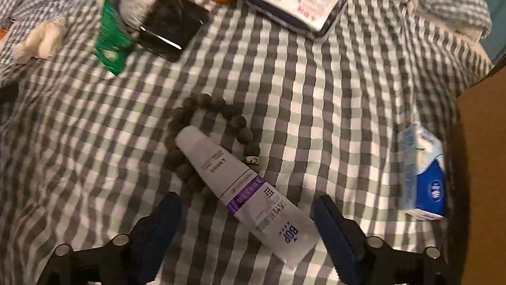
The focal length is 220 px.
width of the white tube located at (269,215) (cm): 2.9
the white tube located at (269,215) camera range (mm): 133
